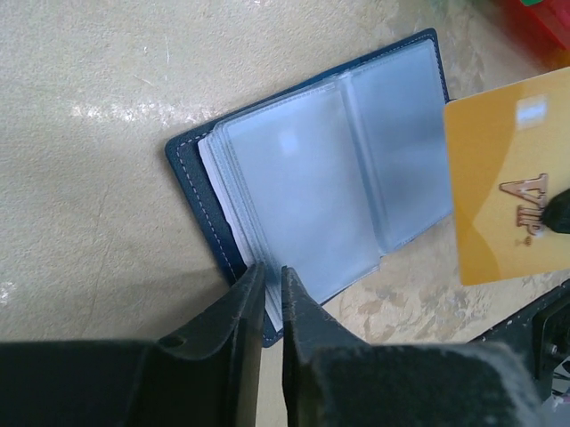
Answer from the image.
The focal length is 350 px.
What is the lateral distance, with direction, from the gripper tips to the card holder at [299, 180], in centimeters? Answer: My estimate is 1.2 cm to the right.
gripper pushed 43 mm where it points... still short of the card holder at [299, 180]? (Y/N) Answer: N
